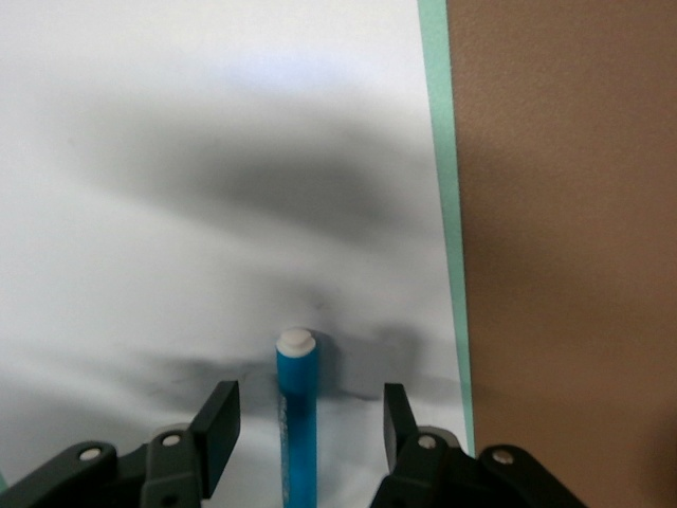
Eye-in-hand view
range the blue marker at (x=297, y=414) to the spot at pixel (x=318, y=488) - 5.6 centimetres
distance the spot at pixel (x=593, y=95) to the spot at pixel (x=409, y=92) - 6.6 centimetres
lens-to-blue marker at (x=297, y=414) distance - 16.2 centimetres
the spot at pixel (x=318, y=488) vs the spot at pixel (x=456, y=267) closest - The spot at pixel (x=456, y=267)
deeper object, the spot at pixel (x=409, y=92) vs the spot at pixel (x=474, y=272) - The spot at pixel (x=474, y=272)
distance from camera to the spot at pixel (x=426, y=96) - 14.1 centimetres
